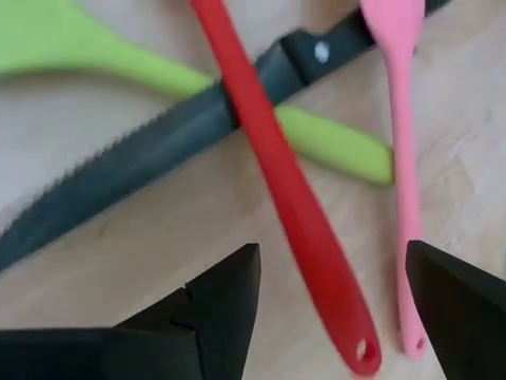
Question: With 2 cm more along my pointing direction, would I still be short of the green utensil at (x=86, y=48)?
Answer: no

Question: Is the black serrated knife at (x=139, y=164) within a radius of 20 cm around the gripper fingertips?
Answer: yes

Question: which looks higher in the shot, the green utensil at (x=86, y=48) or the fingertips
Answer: the green utensil at (x=86, y=48)

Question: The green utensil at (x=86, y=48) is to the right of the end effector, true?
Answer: no

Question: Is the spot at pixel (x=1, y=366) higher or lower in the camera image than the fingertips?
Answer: lower

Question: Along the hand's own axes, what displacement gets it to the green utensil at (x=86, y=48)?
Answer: 7.2 cm left; 6.2 cm up; 1.0 cm forward

